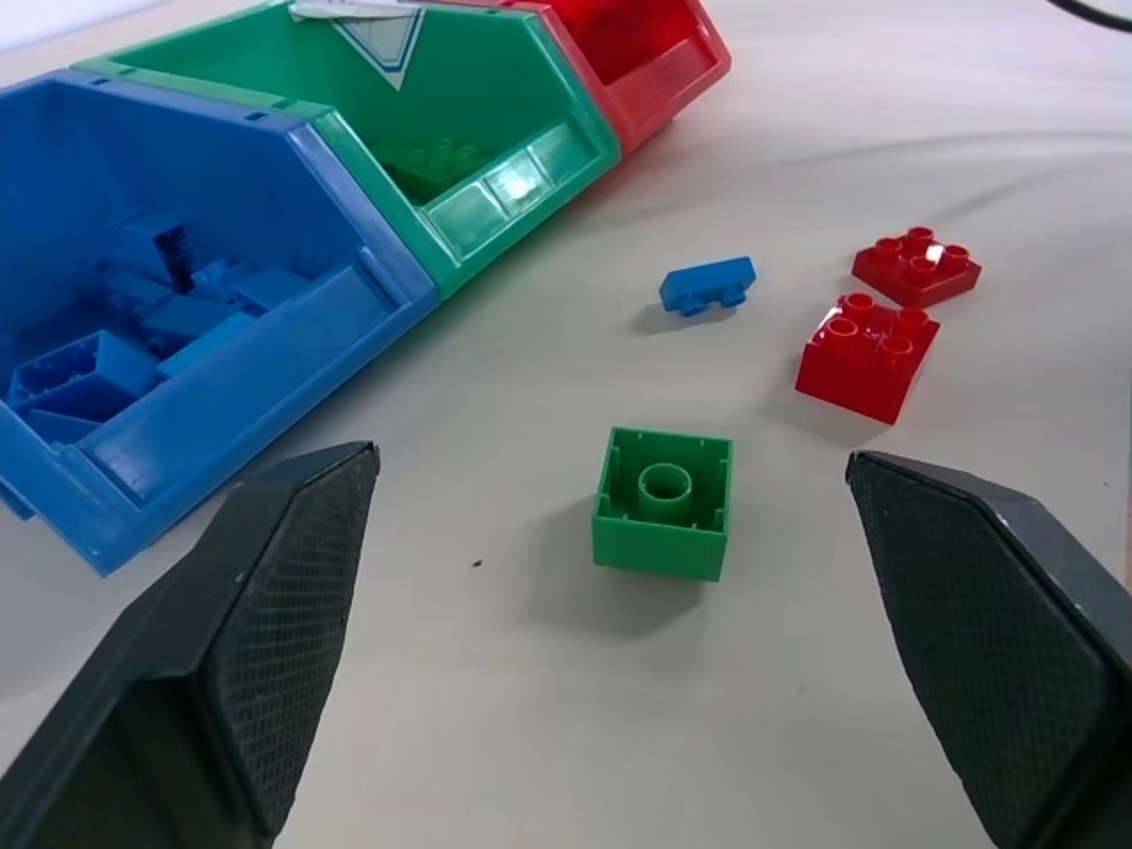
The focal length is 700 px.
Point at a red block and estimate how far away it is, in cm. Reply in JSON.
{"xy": [862, 358], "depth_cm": 20.9}
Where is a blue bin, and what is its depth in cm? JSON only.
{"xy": [202, 273], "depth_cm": 26.2}
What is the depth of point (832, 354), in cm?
21.2
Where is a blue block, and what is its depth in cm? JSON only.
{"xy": [690, 290], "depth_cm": 25.1}
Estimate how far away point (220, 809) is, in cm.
6.2
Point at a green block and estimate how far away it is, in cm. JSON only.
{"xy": [662, 504], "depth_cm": 17.1}
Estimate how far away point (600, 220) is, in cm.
30.6
